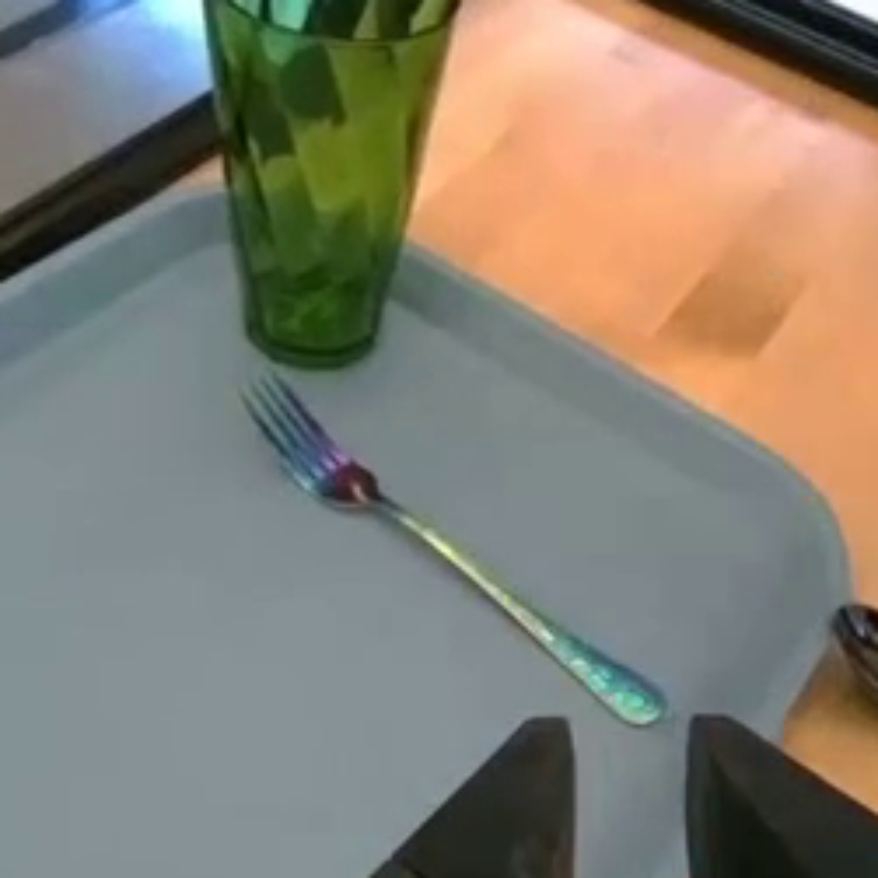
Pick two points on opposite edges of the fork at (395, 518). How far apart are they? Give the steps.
Physical span: about 21.7 cm
Endpoints: (243, 394), (644, 722)
Span in pixels = sqrt((644 - 243)^2 + (722 - 394)^2) = 518 px
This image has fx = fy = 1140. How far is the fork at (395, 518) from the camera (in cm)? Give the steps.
Distance from the camera = focal length * physical span / span in pixels = 1140 * 21.7 / 518 = 47.8 cm
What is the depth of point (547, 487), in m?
0.48
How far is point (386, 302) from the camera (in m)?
0.54
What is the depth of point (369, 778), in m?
0.39
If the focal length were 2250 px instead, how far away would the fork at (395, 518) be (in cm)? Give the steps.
Distance from the camera = focal length * physical span / span in pixels = 2250 * 21.7 / 518 = 94.3 cm
